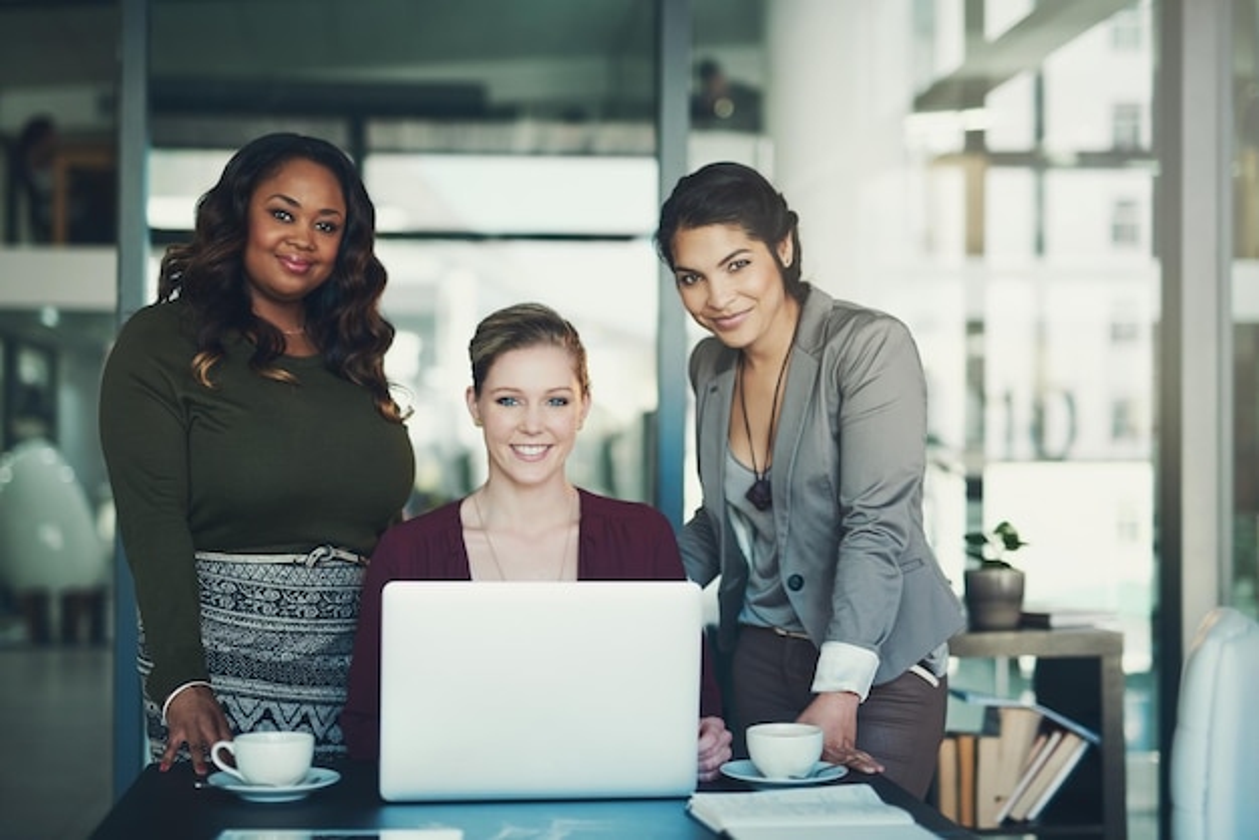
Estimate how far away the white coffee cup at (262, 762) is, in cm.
223.8
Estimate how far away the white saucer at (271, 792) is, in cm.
225.0
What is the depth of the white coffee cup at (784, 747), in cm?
234.2
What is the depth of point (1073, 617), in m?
4.27
